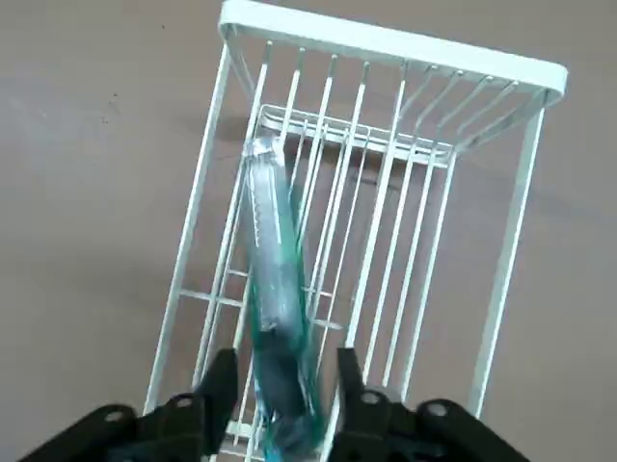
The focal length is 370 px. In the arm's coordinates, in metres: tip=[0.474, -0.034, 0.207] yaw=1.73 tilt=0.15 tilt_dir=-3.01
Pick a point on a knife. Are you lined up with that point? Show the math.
Knife: pixel (275, 290)
Where the gripper would land: (291, 348)
Offset right in the image ≈ -0.008 m
Offset up in the image ≈ 0.027 m
Image right, in the arm's axes = (cos(yaw), sin(yaw)) = (cos(1.73), sin(1.73)) = (-0.159, 0.987)
Image up, in the arm's axes = (-sin(yaw), cos(yaw)) = (-0.987, -0.159)
Move = offset right × image right + offset up × image up = -0.008 × (-0.159, 0.987) + 0.027 × (-0.987, -0.159) = (-0.025, -0.012) m
Goal = tip + move = (0.474, -0.034) + (-0.025, -0.012) = (0.449, -0.046) m
Distance to move = √((-0.025)² + (-0.012)²) = 0.028 m
Lined up (within 0.02 m)? 0.028 ≥ 0.02, so no
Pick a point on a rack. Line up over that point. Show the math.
Rack: pixel (386, 43)
Where the gripper would land: (291, 348)
Offset right in the image ≈ 0.047 m
Offset up in the image ≈ 0.146 m
Image right, in the arm's axes = (cos(yaw), sin(yaw)) = (cos(1.73), sin(1.73)) = (-0.159, 0.987)
Image up, in the arm's axes = (-sin(yaw), cos(yaw)) = (-0.987, -0.159)
Move = offset right × image right + offset up × image up = 0.047 × (-0.159, 0.987) + 0.146 × (-0.987, -0.159) = (-0.152, 0.023) m
Goal = tip + move = (0.474, -0.034) + (-0.152, 0.023) = (0.322, -0.011) m
Distance to move = √((-0.152)² + 0.023²) = 0.154 m
Already lined up (within 0.02 m)? 0.154 ≥ 0.02, so no
